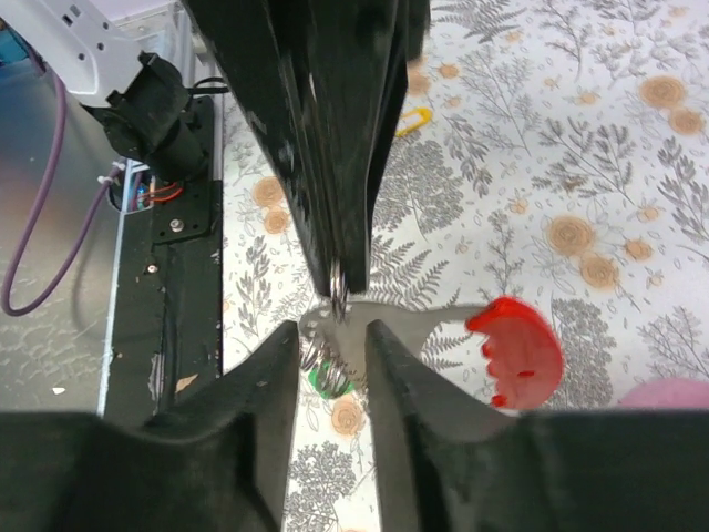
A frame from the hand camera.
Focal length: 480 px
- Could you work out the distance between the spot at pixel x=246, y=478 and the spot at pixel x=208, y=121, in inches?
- Approximately 22.4 inches
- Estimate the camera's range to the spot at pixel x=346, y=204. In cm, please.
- Approximately 13.2 centimeters
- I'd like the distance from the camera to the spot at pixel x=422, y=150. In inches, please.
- Approximately 19.9 inches
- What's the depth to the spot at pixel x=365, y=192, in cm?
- Approximately 13.3 centimeters
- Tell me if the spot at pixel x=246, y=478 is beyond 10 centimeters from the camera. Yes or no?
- No
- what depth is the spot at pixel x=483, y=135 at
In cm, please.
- Approximately 49.8 centimeters
